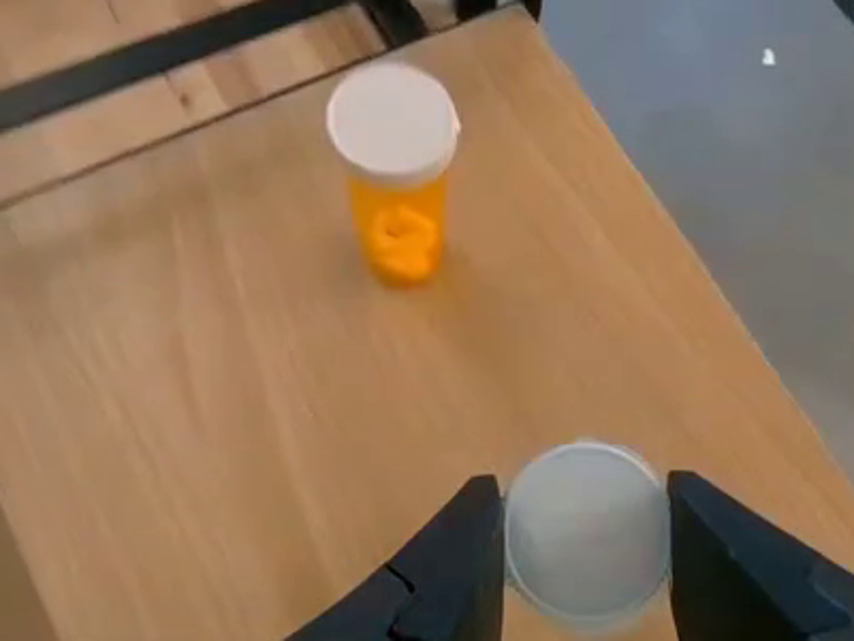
Operator: Any idea how wide the white cap at x=389, y=107 is?
Robot: Approximately 2.6 centimeters
Operator: Depth to the white cap at x=389, y=107, please.
Robot: Approximately 14.0 centimeters
